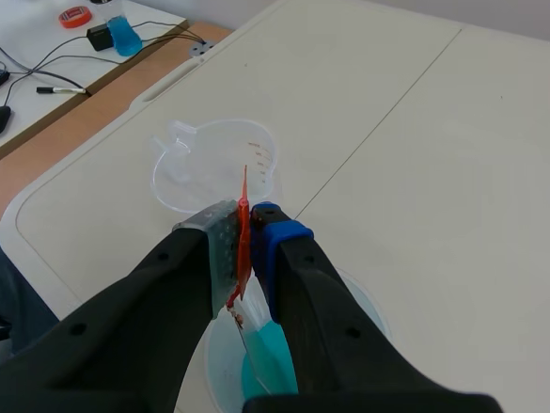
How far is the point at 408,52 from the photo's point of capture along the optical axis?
44.9 cm

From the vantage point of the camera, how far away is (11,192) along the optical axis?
2.427 ft

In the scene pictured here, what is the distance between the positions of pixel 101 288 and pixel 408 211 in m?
0.274

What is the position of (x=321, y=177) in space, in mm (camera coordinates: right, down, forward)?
(44, -28, 355)

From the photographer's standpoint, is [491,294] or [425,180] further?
[425,180]

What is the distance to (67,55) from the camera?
3.301 ft

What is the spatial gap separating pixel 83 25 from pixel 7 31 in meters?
0.270

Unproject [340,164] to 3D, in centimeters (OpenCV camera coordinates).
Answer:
(6.5, -4.2, 36.1)

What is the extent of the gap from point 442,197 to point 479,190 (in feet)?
0.109

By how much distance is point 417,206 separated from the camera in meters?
0.320

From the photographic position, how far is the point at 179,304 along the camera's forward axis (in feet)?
0.287

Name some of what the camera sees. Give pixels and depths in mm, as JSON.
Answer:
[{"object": "orange handle", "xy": [243, 219], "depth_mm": 125}]

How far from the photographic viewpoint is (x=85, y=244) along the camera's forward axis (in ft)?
1.141

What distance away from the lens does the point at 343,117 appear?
39.9cm

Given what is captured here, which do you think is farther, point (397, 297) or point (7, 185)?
point (7, 185)

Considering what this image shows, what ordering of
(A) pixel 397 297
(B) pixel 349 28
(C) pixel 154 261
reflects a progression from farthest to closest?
1. (B) pixel 349 28
2. (A) pixel 397 297
3. (C) pixel 154 261

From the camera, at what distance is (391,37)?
47.2 centimetres
